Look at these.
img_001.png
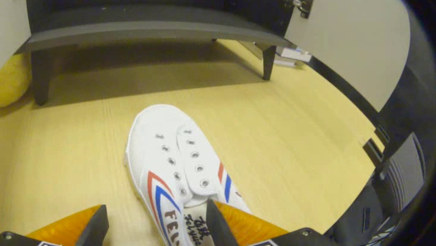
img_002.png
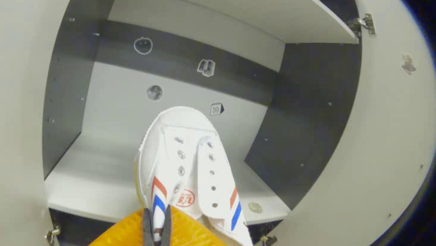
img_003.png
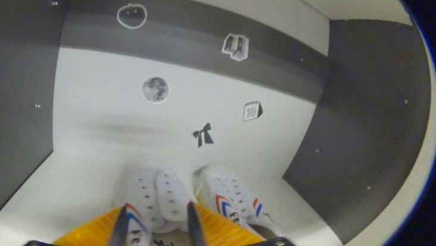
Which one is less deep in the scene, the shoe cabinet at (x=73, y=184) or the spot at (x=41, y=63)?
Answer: spot at (x=41, y=63)
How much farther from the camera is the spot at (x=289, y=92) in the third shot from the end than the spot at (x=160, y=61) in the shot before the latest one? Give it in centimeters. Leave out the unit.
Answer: 14.4
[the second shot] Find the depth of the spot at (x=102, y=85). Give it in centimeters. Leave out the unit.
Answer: 25.5
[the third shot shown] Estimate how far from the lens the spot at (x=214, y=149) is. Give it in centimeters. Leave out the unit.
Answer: 36.7
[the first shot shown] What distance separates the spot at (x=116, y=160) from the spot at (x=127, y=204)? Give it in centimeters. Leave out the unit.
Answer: 6.3
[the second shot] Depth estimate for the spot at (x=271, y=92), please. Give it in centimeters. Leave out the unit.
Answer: 39.5
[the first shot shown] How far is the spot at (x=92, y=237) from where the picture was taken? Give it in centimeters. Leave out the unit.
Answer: 8.3
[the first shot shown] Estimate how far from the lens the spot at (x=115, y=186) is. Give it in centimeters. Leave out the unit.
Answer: 16.9
